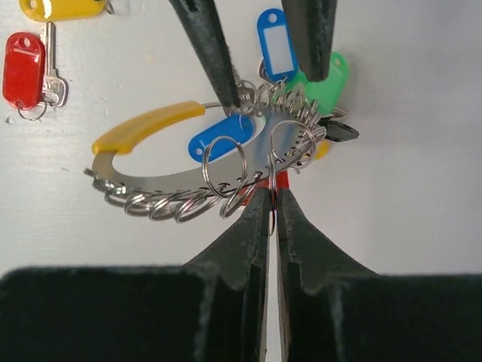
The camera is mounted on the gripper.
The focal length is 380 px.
<question>If a robot asked for the item further right, in the camera's view, chose wrongly, which did it take, the blue tag at (275, 40) or the red tag at (20, 81)?</question>
<answer>the red tag</answer>
<question>If the green tag at (329, 93) were knocked straight sideways toward the farther of the photo's left and right edges, which edge would it head for, left or right?</question>
<answer>left</answer>
<question>Coming at the red tag at (20, 81) from the side opposite the green tag at (329, 93): is that the right or left in the camera image?</question>
<answer>left</answer>
<question>Suppose the yellow-tagged key at (54, 1) gets nudged to the left in the picture; would it end up more centred?</question>
<answer>no</answer>
<question>Sweeping a ruler's edge top-to-bottom across the picture, which object does it meet first, the red tag at (20, 81) or the yellow-tagged key at (54, 1)?</question>
<answer>the yellow-tagged key</answer>
<question>On which side should I place a label so it stays clear of the yellow-tagged key at (54, 1), left or right?</question>
<answer>right</answer>
